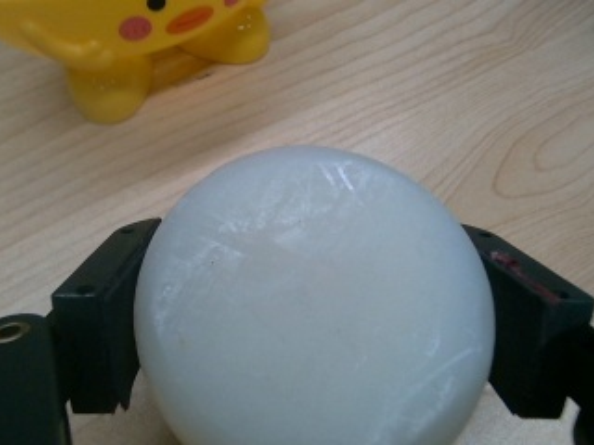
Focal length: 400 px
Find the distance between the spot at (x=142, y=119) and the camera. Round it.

6 inches.

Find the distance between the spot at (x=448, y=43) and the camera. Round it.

7 inches.

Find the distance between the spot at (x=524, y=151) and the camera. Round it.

6 inches.

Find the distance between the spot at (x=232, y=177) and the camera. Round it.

3 inches.

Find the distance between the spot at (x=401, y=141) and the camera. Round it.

6 inches.

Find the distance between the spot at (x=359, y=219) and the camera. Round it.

3 inches.

